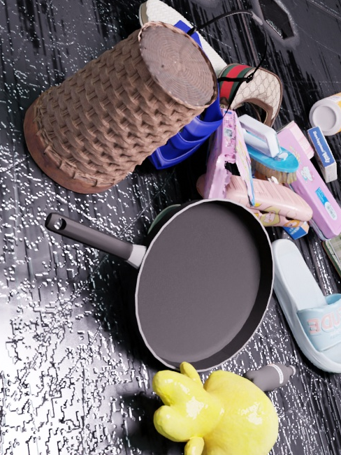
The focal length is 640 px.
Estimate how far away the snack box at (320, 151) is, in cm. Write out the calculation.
Edge pixels: (313, 126), (333, 181)
Physical size across the line of sight ≈ 11.4 cm
Size in pixels = √((333 - 313)² + (181 - 126)²) = 59 px
Distance from the camera = focal length · physical size / size in pixels = 640 · 11.4 / 59 = 123.7 cm
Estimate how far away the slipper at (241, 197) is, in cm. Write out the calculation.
Edge pixels: (196, 182), (310, 218)
Physical size across the line of sight ≈ 19.3 cm
Size in pixels = √((310 - 196)² + (218 - 182)²) = 120 px
Distance from the camera = focal length · physical size / size in pixels = 640 · 19.3 / 120 = 102.9 cm
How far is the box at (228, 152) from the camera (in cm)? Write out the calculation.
Edge pixels: (231, 110), (219, 198)
Physical size across the line of sight ≈ 13.5 cm
Size in pixels = √((231 - 219)² + (198 - 110)²) = 89 px
Distance from the camera = focal length · physical size / size in pixels = 640 · 13.5 / 89 = 97.1 cm
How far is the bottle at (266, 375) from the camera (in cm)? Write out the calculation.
Edge pixels: (253, 383), (294, 368)
Physical size across the line of sight ≈ 6.4 cm
Size in pixels = √((294 - 253)² + (383 - 368)²) = 44 px
Distance from the camera = focal length · physical size / size in pixels = 640 · 6.4 / 44 = 93.1 cm
